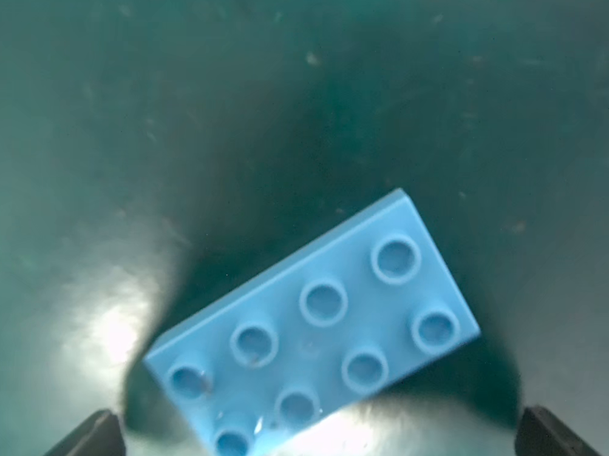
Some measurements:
To line the gripper up with the light blue long lego brick at column 353, row 313, it should move 0.9cm to the right and 3.2cm up.
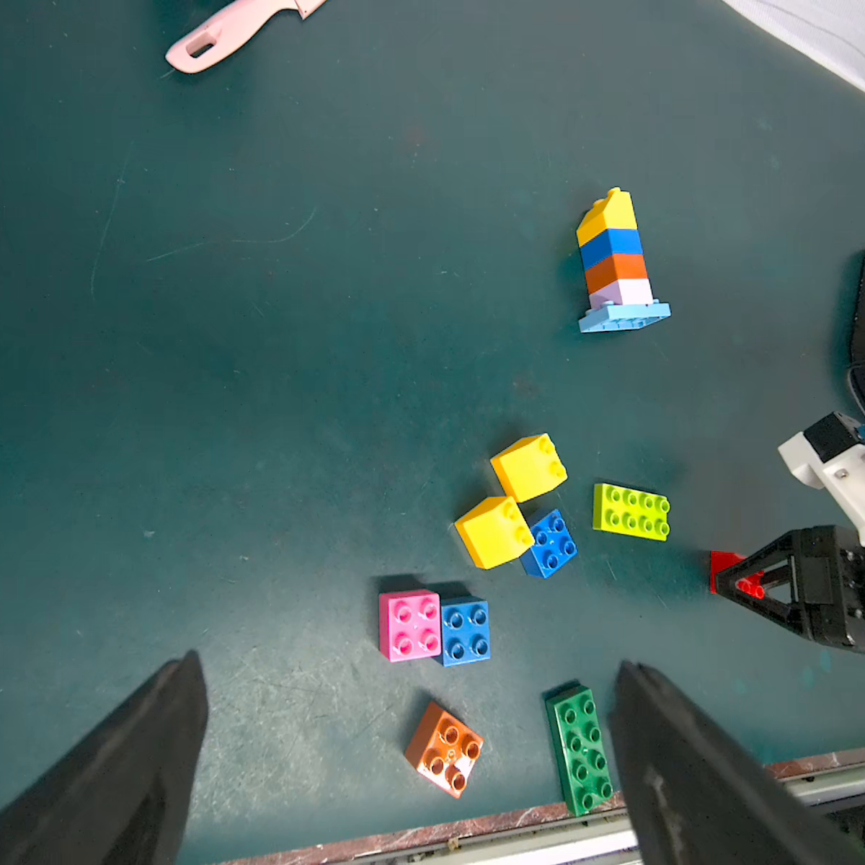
To line the gripper up with the orange brick at column 444, row 749, it should move 1.9cm to the right and 18.6cm down.
